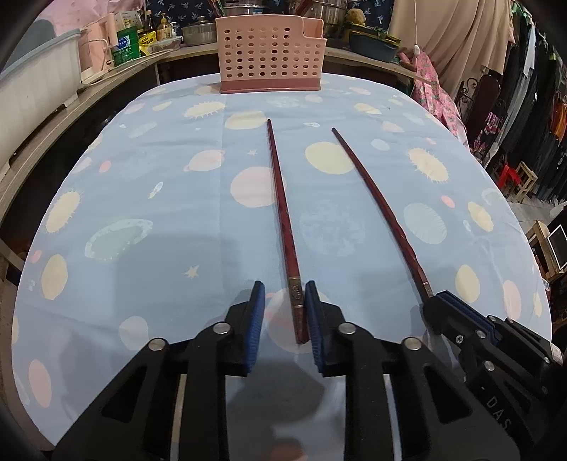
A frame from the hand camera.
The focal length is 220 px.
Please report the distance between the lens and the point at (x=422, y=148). About 24.6 centimeters from the camera.
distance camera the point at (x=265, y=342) Its depth is about 11.1 centimeters.
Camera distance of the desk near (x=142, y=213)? 15.7 centimeters from the camera.
